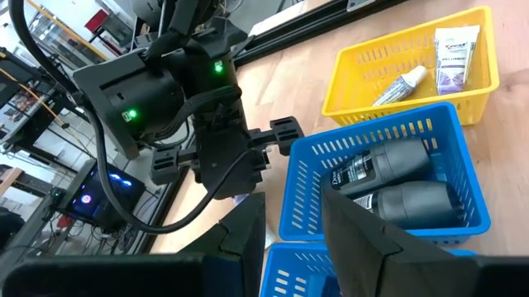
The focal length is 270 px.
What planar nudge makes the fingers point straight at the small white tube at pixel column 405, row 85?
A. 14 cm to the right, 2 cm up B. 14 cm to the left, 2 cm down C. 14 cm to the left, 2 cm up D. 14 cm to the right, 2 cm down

A

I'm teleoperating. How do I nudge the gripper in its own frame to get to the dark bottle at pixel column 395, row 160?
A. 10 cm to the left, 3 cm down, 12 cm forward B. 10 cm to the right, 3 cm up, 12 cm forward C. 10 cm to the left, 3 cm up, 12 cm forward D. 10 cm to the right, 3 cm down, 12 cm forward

D

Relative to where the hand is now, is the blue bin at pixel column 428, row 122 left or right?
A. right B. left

A

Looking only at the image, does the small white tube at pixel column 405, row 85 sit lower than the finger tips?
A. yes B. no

B

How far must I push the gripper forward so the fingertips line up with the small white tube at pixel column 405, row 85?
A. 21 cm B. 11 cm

A

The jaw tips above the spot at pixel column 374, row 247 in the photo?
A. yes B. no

A

